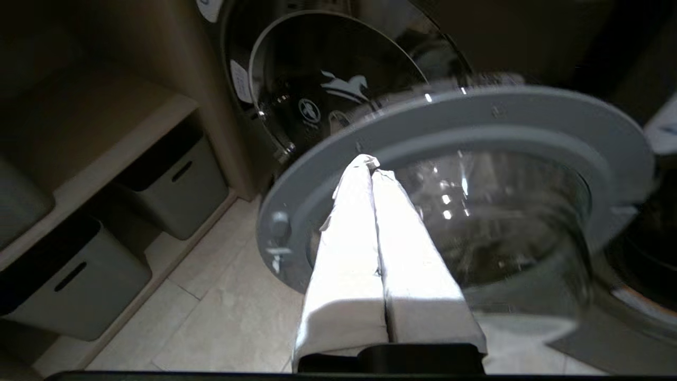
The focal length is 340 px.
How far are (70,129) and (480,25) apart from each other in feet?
3.254

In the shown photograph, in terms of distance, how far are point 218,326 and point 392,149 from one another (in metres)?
0.965

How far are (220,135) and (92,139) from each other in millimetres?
312

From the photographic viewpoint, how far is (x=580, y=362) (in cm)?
94.0

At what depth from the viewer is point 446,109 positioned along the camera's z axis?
0.932 ft

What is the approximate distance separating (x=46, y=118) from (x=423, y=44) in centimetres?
100.9

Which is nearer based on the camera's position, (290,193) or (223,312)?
(290,193)

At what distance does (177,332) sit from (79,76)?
835 mm

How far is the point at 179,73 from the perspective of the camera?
2.777 ft

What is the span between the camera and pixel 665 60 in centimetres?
38.7

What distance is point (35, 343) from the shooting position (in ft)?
3.382

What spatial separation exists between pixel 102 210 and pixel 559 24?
1466 mm

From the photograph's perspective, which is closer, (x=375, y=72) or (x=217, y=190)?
(x=375, y=72)

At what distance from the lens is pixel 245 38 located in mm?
622

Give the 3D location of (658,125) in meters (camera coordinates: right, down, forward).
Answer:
(0.411, -0.090, 0.435)

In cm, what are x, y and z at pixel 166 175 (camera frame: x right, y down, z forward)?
(-46.8, -5.6, 94.0)

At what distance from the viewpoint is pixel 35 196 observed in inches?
27.41

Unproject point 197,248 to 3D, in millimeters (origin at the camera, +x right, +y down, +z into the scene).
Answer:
(-502, 190, 1226)

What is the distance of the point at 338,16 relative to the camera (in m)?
0.530

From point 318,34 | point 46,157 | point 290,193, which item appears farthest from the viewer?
point 46,157

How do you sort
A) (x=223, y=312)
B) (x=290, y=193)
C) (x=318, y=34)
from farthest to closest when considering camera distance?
1. (x=223, y=312)
2. (x=318, y=34)
3. (x=290, y=193)

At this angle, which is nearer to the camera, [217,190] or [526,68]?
[526,68]

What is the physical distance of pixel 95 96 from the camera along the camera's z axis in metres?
0.969
